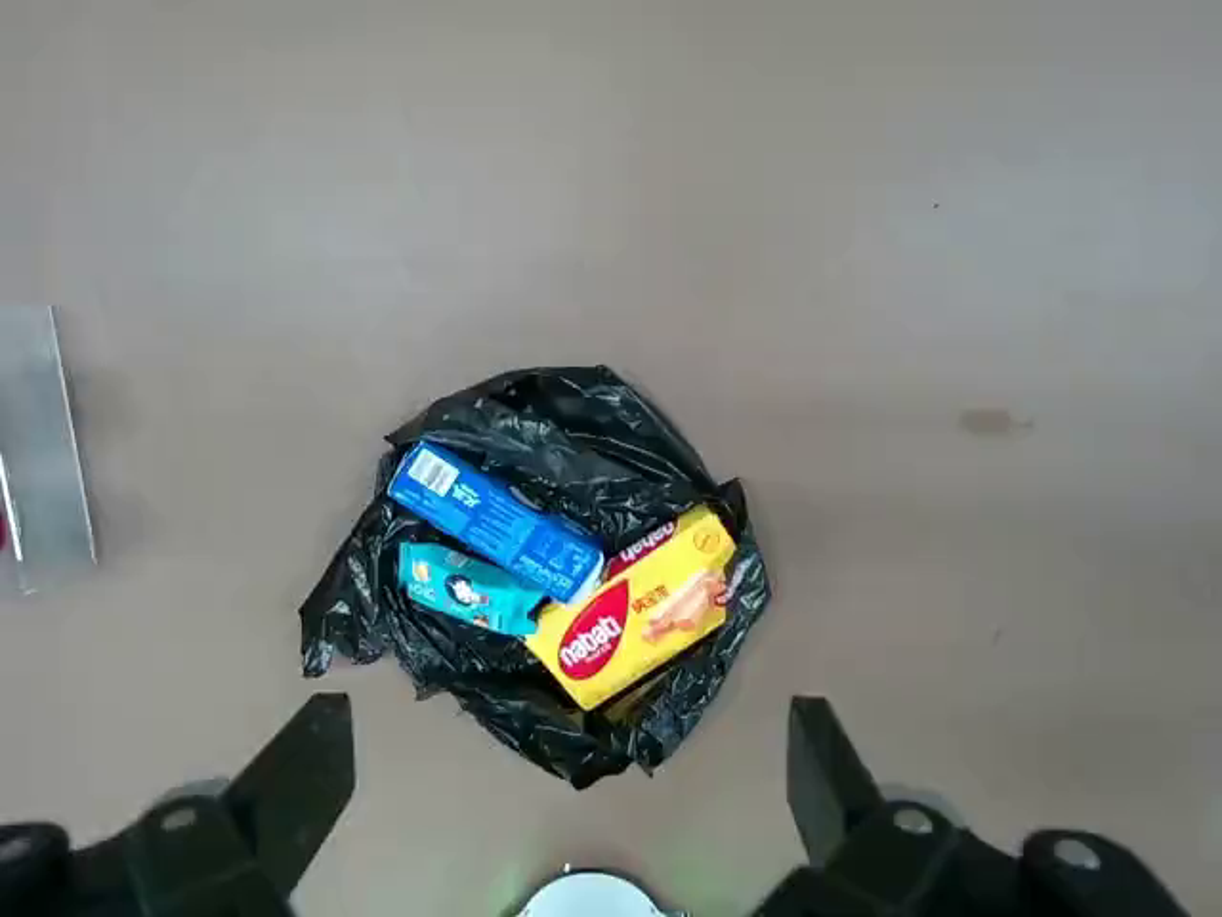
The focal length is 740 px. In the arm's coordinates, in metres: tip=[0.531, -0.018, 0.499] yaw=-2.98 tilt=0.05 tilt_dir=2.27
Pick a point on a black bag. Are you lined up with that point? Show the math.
Black bag: pixel (587, 449)
Where the gripper would land: (598, 432)
Offset right in the image ≈ -0.008 m
Offset up in the image ≈ -0.008 m
Image right, in the arm's axes = (cos(yaw), sin(yaw)) = (cos(-2.98), sin(-2.98)) = (-0.987, -0.161)
Image up, in the arm's axes = (-sin(yaw), cos(yaw)) = (0.161, -0.987)
Move = offset right × image right + offset up × image up = -0.008 × (-0.987, -0.161) + (-0.008) × (0.161, -0.987) = (0.007, 0.009) m
Target = tip + move = (0.531, -0.018) + (0.007, 0.009) = (0.538, -0.009) m
Length of the move = √(0.007² + 0.009²) = 0.011 m
Lined up (within 0.02 m)? 0.011 < 0.02, so yes
